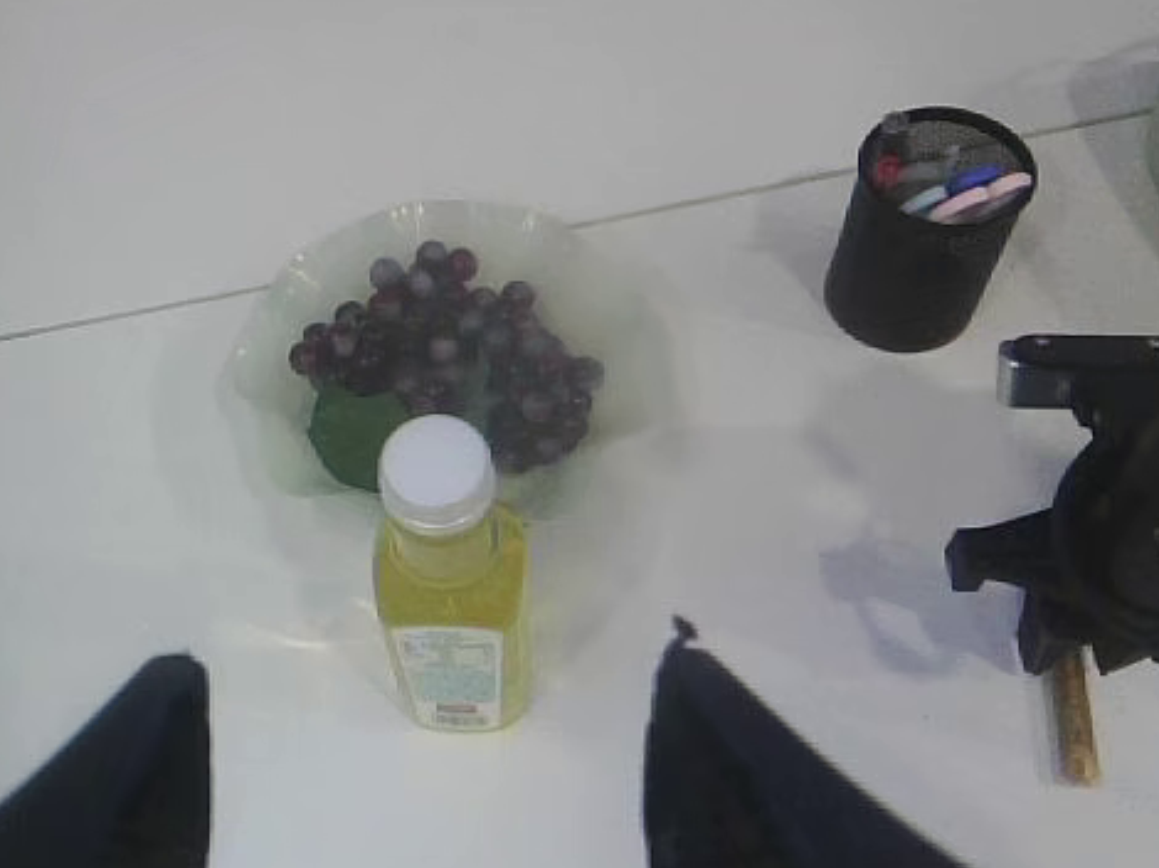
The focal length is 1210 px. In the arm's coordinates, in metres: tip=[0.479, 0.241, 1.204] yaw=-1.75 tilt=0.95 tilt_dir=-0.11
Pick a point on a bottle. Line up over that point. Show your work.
Bottle: at (450, 585)
Where the gripper would land: below the picture
Gap right in the picture: about -0.013 m
Gap up in the picture: about 0.157 m
Picture right, in the arm's axes = (cos(yaw), sin(yaw)) = (cos(-1.75), sin(-1.75)) = (-0.178, -0.984)
Picture up, in the arm's axes = (-sin(yaw), cos(yaw)) = (0.984, -0.178)
Move = gap right * picture right + gap up * picture up = -0.013 * (-0.178, -0.984) + 0.157 * (0.984, -0.178) = (0.157, -0.015) m
New position = tip + move = (0.479, 0.241) + (0.157, -0.015) = (0.636, 0.226) m
Length of the move = sqrt(0.157^2 + (-0.015)^2) = 0.158 m
Lined up before moving (within 0.02 m)? 0.158 >= 0.02, so no
